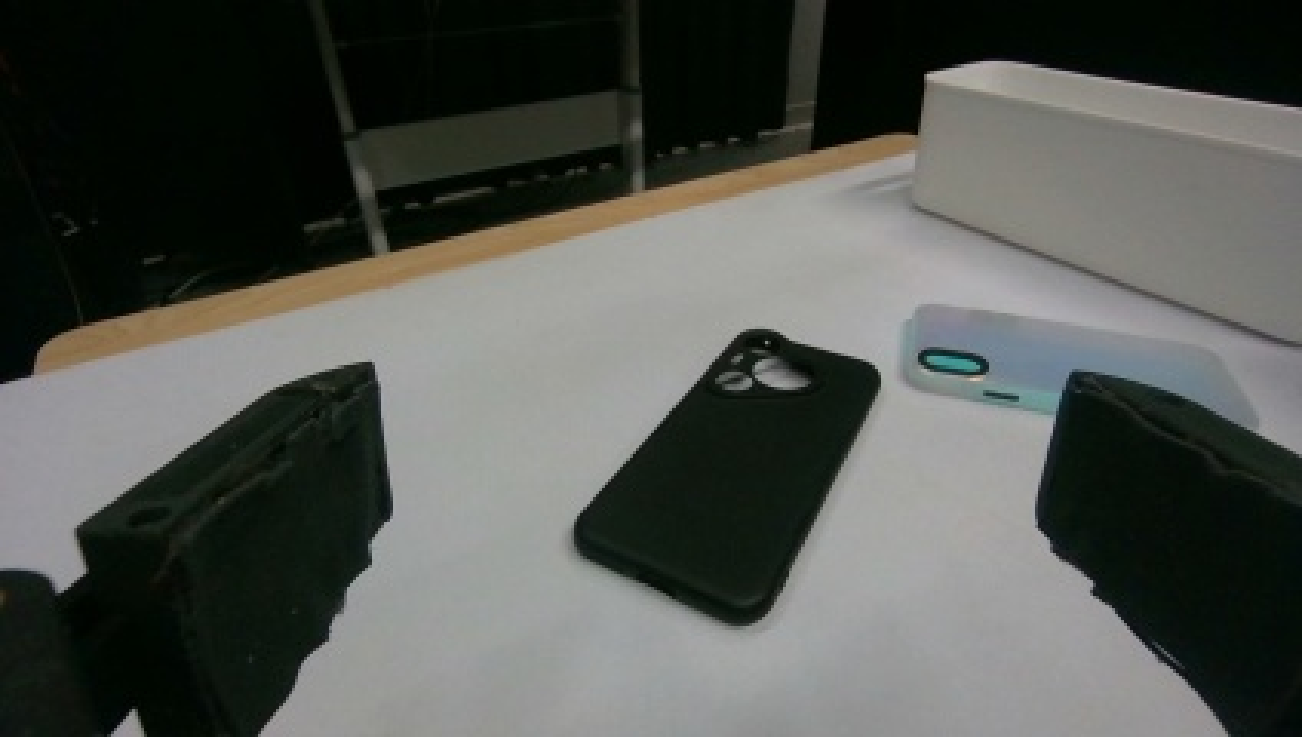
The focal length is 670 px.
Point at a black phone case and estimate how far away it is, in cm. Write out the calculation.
Position in the image: (735, 471)
Endpoints: (660, 427), (820, 505)
Apparent size = √((820 − 660)² + (505 − 427)²) = 178 px
Physical size ≈ 7.3 cm
Depth = focal length × physical size / apparent size = 670 × 7.3 / 178 = 27.5 cm
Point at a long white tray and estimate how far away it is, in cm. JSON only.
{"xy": [1122, 170], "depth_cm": 38.0}
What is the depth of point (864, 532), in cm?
24.9
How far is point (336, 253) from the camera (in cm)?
183.5
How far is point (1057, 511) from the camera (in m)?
0.086
